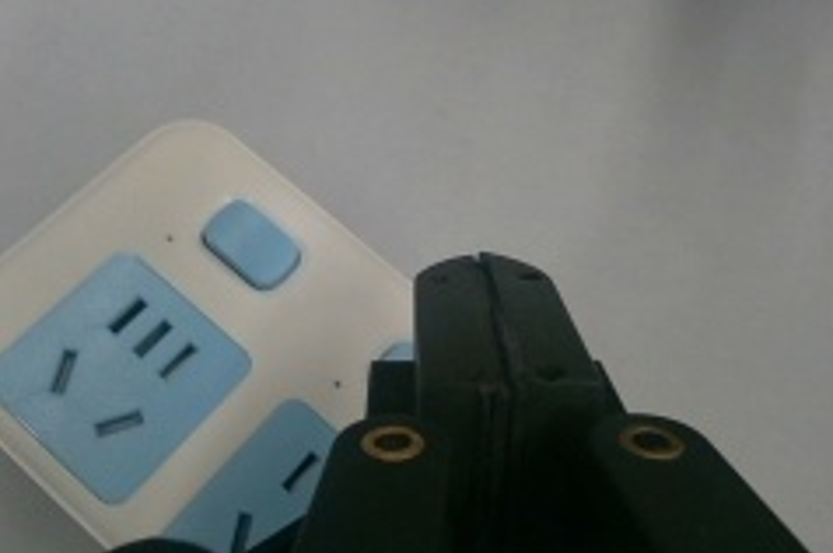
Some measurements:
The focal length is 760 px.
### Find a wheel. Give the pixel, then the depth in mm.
No wheel in this image.

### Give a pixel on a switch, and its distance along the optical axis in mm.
(250, 239), 145 millimetres

